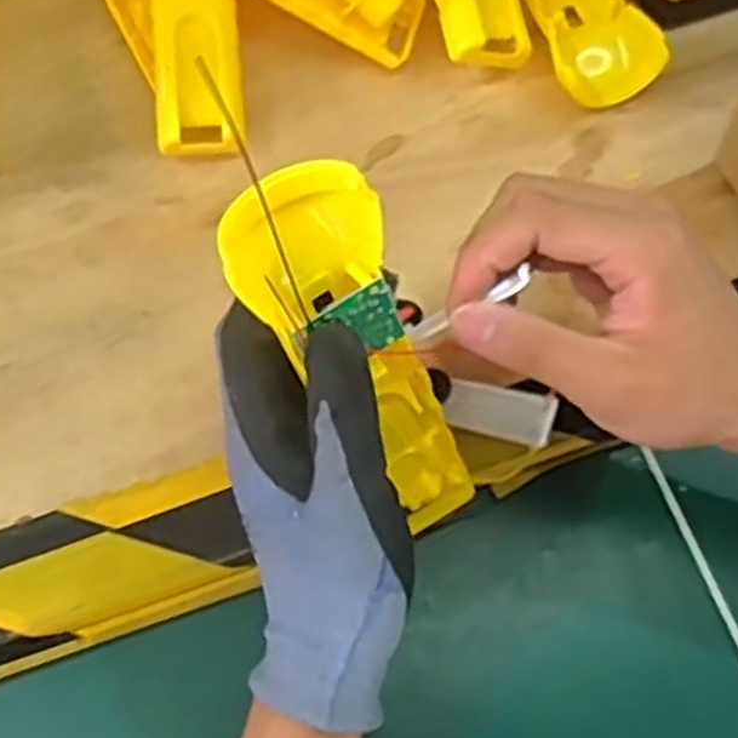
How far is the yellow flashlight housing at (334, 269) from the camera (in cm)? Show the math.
Opposite edges: (294, 164), (415, 534)
Physical size ≈ 13.8 cm
Size in the image = √((415 - 294)² + (534 - 164)²) = 389 px
Focal length ≈ 960 px
Distance = focal length · physical size / size in the image = 960 · 13.8 / 389 = 34.1 cm
